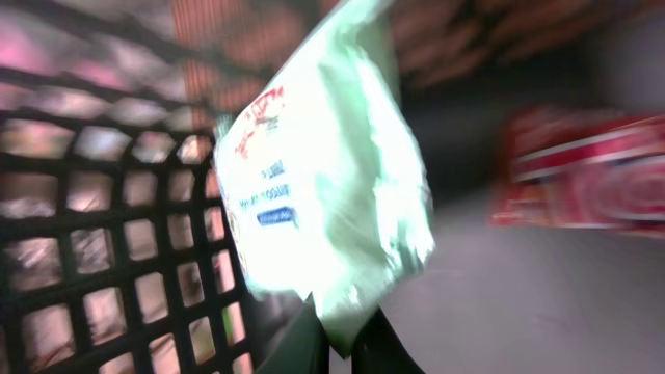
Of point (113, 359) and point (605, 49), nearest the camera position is point (605, 49).
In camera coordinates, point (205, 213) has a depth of 8.2 inches.
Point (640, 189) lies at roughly 4.7 inches from the camera.
